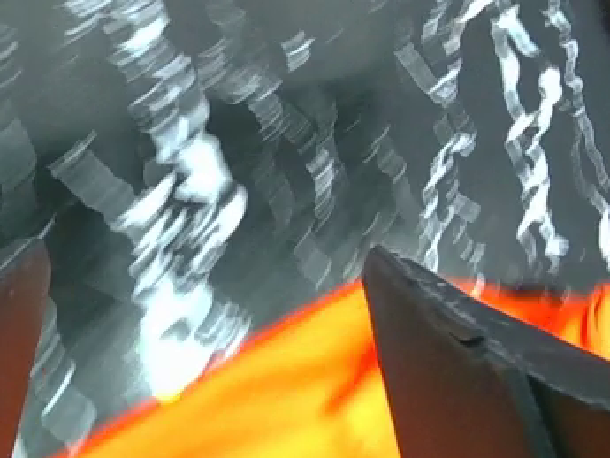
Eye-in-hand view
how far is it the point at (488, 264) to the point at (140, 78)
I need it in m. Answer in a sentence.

In the real scene, the point at (488, 264) and the point at (140, 78) are separated by 0.214 metres, point to point.

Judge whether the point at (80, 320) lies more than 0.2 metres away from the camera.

Yes.

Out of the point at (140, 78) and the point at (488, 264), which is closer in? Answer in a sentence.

Comparing the point at (140, 78) and the point at (488, 264), the smaller distance from the camera belongs to the point at (140, 78).

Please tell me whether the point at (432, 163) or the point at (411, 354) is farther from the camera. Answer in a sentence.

When the point at (432, 163) and the point at (411, 354) are compared by camera distance, the farther is the point at (432, 163).

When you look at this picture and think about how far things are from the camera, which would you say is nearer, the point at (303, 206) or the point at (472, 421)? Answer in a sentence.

The nearer to the camera, of the point at (303, 206) and the point at (472, 421), is the point at (472, 421).

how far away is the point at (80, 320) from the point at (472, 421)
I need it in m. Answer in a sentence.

As the crow flies, the point at (472, 421) to the point at (80, 320) is 0.248 metres.

